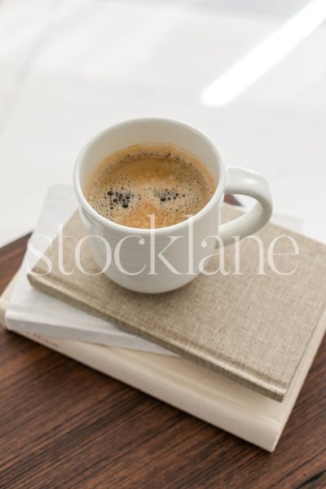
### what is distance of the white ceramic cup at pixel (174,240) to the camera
About 59.6 cm

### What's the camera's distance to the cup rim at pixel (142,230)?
About 58.8 cm

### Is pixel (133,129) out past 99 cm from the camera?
No

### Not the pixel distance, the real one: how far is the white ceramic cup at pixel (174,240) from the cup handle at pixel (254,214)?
About 6.3 cm

